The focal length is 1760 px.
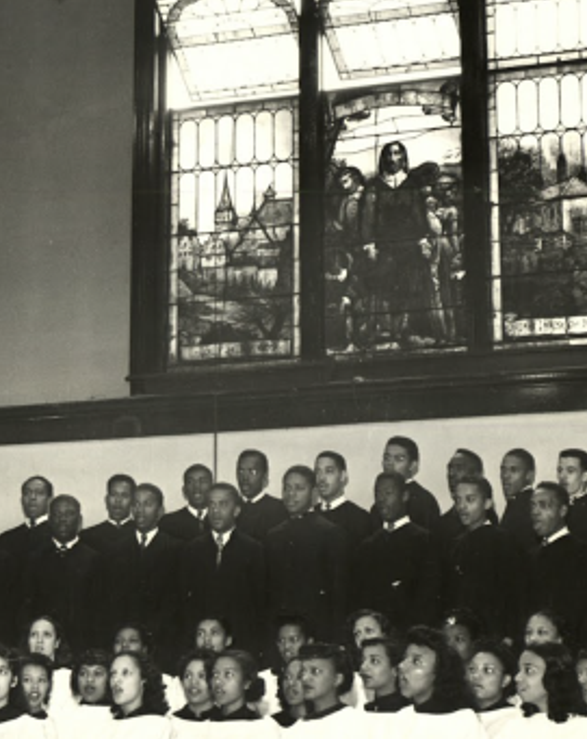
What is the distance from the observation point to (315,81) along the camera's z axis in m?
11.3

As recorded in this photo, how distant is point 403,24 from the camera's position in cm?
1128

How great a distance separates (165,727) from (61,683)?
4.71 feet

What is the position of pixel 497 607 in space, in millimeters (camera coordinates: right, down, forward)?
(1031, 1207, 8955)

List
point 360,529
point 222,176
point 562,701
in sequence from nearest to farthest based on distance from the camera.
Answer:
point 562,701
point 360,529
point 222,176

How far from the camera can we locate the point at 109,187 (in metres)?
11.5

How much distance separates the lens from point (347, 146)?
36.9ft

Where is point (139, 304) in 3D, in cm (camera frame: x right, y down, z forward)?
(-99, -42, 1132)

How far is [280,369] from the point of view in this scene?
1091 cm

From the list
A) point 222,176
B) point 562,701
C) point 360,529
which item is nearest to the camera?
point 562,701

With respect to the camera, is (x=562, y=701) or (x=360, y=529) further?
(x=360, y=529)

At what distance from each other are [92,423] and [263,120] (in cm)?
229

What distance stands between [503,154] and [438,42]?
890 millimetres

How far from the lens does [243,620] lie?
9560mm

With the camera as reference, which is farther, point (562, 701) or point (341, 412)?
point (341, 412)

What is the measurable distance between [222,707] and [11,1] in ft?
20.0

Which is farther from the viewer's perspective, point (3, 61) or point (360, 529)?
point (3, 61)

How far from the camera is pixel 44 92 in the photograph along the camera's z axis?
1177 cm

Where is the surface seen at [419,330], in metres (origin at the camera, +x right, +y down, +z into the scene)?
(0.77, -0.24, 10.81)

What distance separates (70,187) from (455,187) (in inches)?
102

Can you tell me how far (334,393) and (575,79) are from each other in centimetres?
241

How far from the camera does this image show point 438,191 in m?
10.9

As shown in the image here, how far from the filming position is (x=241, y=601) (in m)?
9.55
